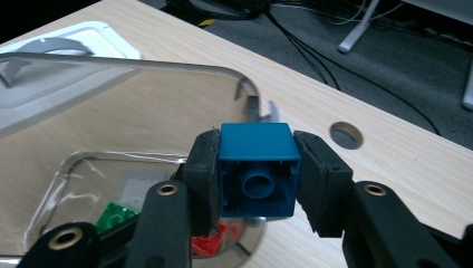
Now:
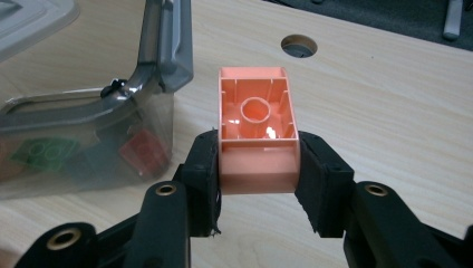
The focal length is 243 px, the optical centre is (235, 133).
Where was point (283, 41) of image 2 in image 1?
[331, 127]
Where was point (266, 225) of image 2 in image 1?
out of view
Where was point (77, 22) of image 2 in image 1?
[140, 76]
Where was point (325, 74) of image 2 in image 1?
[370, 171]
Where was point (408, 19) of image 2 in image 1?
[429, 82]
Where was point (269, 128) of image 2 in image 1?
out of view
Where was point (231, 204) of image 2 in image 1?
out of view
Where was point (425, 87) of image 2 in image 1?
[468, 202]
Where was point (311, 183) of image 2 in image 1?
on the gripper
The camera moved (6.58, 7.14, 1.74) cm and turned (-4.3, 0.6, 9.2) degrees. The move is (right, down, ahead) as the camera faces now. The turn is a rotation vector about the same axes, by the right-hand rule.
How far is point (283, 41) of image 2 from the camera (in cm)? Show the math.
Same point in image 1: (331, 127)
Lens distortion: small
Without the rotation = (331, 127) rotated by (4.3, -0.6, -9.2) degrees = (325, 94)
Disparity in y = 94 - 41 = 53 px
Pixels from centre = 94 - 133 = -39 px
Depth = (focal length * move down - pixels from centre * move ahead) / disparity = (243 * 7.14 - (-39) * 1.74) / 53 = (1735.02 - (-67.86)) / 53 = 1802.88 / 53 = 34.0 cm
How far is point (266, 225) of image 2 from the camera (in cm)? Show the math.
Same point in image 1: out of view, so can't triangulate
Depth by eye ~ 20.9 cm
